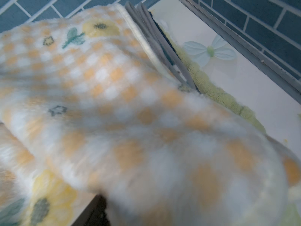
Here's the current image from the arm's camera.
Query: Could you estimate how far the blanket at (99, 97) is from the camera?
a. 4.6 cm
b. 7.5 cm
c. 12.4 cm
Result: c.
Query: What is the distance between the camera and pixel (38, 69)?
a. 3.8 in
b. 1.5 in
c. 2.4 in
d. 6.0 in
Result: d.
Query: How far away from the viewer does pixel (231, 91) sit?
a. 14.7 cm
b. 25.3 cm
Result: b.
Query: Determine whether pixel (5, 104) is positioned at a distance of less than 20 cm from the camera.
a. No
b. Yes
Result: b.
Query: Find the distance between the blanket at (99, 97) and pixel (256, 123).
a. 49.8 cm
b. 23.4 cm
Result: b.
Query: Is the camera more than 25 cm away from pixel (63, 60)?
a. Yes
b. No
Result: b.
